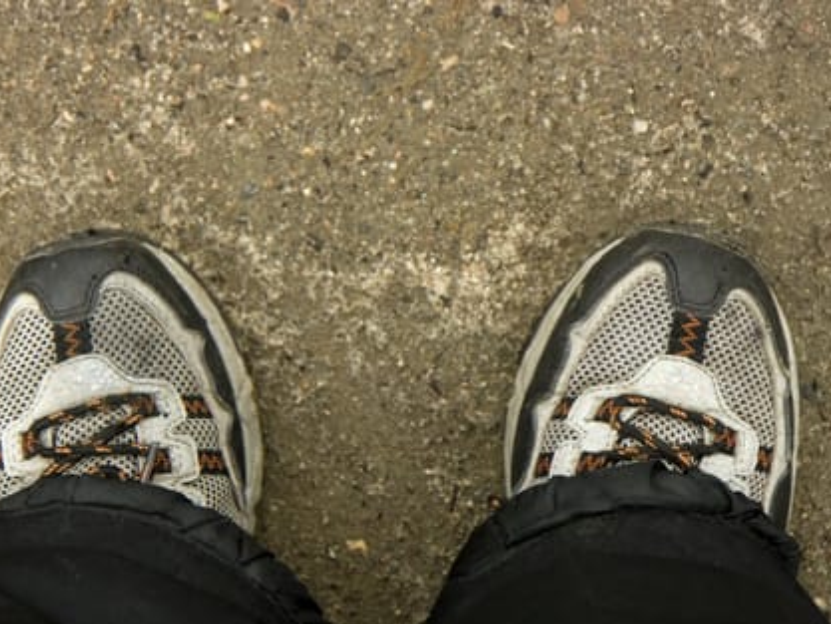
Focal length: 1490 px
The real width of the sneaker at [658, 371] is roughly 4 in.
The segment joining the sneaker at [658, 371] and the person's left sneaker at [114, 379] has a length of 8 in.
